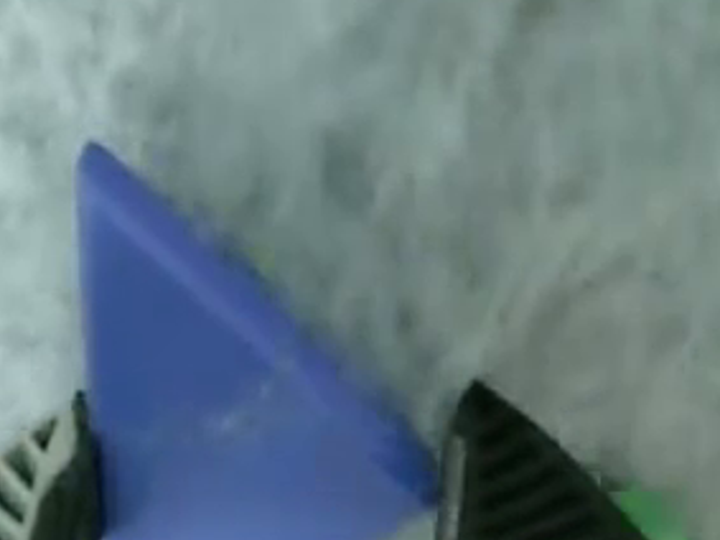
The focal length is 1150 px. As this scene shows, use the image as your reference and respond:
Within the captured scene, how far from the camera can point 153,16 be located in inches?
4.51

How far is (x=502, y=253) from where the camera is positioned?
0.132m

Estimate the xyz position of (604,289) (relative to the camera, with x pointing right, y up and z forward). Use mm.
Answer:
(27, -2, 135)

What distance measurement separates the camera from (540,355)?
0.138 meters

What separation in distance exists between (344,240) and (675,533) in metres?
0.054

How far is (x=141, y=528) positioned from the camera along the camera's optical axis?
122 millimetres

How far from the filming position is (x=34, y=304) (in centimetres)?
12.5

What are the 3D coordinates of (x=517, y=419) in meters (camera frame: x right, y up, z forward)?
(0.016, -0.015, 0.122)

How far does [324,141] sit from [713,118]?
0.041m

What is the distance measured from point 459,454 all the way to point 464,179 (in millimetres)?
30

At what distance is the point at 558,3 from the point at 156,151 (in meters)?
0.043

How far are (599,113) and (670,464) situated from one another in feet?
0.156

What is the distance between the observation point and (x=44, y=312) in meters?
0.125

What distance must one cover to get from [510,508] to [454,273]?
3.2 centimetres

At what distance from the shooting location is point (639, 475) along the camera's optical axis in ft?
0.485

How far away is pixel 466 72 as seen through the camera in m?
0.122

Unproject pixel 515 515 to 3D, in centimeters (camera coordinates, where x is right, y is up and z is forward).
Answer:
(1.4, -2.2, 10.8)

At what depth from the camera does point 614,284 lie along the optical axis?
13.5cm
